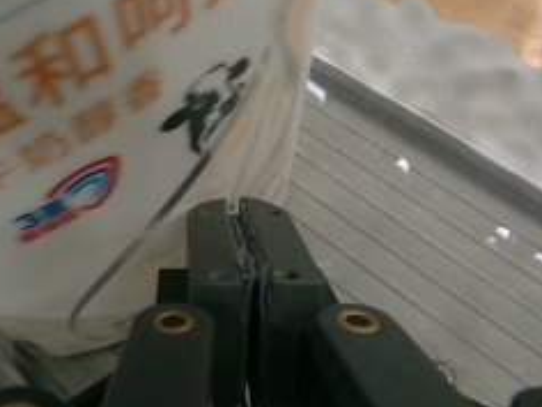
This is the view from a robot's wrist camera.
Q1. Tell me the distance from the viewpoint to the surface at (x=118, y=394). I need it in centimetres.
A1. 5.5 centimetres.

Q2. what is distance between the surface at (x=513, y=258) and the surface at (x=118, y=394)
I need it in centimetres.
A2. 14.7 centimetres.

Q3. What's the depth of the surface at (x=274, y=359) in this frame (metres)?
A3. 0.079 metres.

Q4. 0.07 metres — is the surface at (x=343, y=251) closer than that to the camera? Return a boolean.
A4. False

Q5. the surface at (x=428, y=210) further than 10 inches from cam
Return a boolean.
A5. False

